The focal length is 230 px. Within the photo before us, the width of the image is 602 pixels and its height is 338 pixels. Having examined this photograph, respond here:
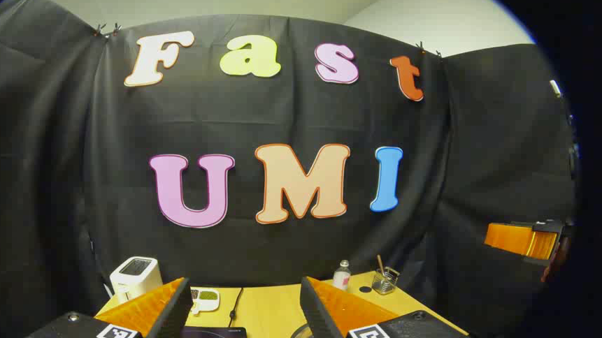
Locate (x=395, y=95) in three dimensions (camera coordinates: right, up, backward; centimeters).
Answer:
(46.7, 39.1, -95.1)

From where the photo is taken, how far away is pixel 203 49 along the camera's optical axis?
740 mm

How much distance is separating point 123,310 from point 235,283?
0.80 metres

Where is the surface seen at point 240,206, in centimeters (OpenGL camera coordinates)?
(-20.7, -14.7, -74.0)

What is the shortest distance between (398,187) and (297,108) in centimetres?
56.8

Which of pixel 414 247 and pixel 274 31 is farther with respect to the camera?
pixel 414 247

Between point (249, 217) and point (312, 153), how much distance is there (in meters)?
0.34

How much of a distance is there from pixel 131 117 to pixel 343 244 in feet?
3.33

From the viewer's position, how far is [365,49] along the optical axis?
3.085 ft

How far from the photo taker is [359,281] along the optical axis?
84.5 centimetres

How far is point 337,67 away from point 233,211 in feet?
2.60

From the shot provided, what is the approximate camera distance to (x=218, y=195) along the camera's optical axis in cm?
72.2

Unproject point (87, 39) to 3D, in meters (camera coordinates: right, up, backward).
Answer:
(-0.870, 0.708, -0.472)

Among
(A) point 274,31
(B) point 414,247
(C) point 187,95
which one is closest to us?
(C) point 187,95

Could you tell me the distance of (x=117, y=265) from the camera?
0.59 meters

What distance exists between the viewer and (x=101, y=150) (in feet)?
1.99

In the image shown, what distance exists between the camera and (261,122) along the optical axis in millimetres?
776

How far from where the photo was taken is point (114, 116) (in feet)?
2.06

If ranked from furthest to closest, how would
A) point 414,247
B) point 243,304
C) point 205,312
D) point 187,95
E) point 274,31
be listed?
point 414,247 → point 274,31 → point 187,95 → point 243,304 → point 205,312

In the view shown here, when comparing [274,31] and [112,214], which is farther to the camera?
[274,31]

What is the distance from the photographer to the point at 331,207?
2.683 feet

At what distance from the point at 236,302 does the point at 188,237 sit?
0.33m

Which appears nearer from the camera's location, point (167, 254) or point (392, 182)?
point (167, 254)
